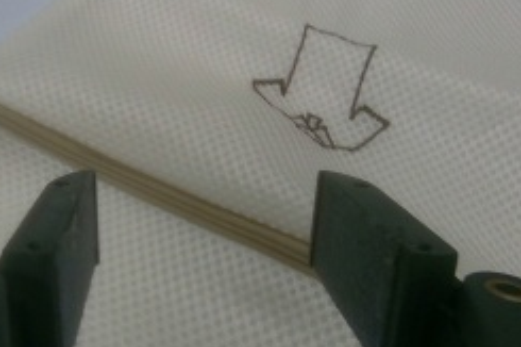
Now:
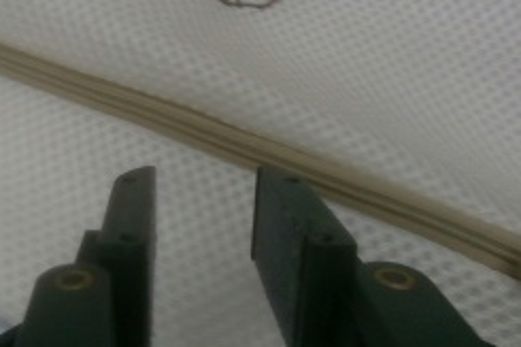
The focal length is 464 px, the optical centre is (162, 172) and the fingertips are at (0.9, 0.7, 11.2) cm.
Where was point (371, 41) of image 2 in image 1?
[446, 186]
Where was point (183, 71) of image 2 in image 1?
[277, 200]
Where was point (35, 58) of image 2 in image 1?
[148, 177]
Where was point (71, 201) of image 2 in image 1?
[165, 299]
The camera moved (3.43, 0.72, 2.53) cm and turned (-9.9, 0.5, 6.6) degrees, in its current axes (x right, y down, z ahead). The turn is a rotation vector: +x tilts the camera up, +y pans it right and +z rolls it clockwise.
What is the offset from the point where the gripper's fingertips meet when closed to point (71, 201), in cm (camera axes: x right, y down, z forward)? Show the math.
In image 1: (165, 299)
Lens distortion: small
With the camera's turn undone = (165, 299) rotated by (9.9, -0.5, -6.6) degrees = (171, 215)
Disparity in x = 171 - 71 = 100 px
Pixels from centre = 171 - 162 = 9 px
Depth = (focal length * move right - pixels from centre * move ahead) / disparity = (464 * 3.43 - 9 * 2.53) / 100 = (1591.52 - 22.77) / 100 = 1568.75 / 100 = 15.7 cm
Right of the camera = (x - centre x) * depth / focal length = (71 - 162) * 15.7 / 464 = -3.1 cm
Down from the camera = (y - centre y) * depth / focal length = (201 - 172) * 15.7 / 464 = 1.0 cm
Offset = (right, down, depth) - fingertips = (-3.1, 1.0, 15.7) - (0.9, 0.7, 11.2) = (-4.0, 0.3, 4.5) cm
Is that point where the fingertips would close? no
